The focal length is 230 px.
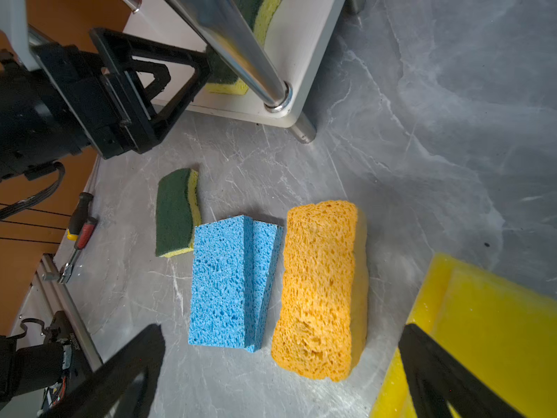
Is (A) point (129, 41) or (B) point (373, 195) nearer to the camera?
(A) point (129, 41)

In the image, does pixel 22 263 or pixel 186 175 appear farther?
pixel 22 263

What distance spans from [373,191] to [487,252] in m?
0.09

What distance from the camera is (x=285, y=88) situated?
0.21 meters

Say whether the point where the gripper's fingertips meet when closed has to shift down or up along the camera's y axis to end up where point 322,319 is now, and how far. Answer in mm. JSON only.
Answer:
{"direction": "down", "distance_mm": 20}

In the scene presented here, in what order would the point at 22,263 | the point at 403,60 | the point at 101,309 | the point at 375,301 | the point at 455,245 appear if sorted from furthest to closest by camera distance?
1. the point at 22,263
2. the point at 101,309
3. the point at 403,60
4. the point at 375,301
5. the point at 455,245

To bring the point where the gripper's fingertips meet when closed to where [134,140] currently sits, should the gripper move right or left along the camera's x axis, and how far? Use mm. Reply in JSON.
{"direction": "left", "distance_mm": 97}

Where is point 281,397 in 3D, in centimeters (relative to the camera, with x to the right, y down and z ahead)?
(0.3, 16.4, 22.2)

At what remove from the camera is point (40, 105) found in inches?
5.90

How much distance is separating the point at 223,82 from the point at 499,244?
0.875 ft

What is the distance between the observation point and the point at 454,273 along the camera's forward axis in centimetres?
13.3

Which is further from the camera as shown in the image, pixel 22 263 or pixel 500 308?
pixel 22 263

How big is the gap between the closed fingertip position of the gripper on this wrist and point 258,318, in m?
0.15

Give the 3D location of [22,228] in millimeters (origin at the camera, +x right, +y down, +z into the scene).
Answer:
(-603, 42, 569)

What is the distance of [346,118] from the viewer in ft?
0.81

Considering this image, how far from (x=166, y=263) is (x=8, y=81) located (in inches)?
10.08

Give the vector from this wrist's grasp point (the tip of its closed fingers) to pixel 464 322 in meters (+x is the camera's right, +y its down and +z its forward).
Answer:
(0.092, 0.006, 0.021)

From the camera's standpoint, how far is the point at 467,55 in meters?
0.20

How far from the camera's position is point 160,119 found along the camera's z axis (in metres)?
0.17

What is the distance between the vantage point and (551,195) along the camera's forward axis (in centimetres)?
15.4

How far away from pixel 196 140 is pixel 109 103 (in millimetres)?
236

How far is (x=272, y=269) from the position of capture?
24.8 cm

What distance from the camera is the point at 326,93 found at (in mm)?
269

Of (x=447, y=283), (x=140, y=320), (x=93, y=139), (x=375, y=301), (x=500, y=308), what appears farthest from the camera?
(x=140, y=320)

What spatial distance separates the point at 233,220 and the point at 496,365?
223mm

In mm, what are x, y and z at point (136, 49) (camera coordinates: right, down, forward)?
(-89, -94, 146)
